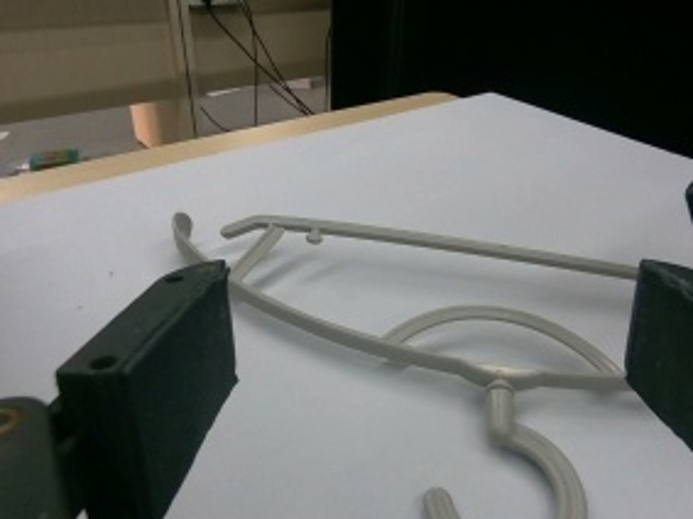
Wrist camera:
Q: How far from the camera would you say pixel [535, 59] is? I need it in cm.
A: 113.3 cm
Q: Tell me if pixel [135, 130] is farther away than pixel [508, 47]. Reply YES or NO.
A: YES
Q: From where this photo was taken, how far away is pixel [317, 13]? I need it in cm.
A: 177.9 cm
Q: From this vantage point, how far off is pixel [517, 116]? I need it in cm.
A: 61.8 cm
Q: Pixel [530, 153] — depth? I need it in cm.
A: 52.0 cm
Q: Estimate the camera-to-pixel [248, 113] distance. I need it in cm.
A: 186.1 cm
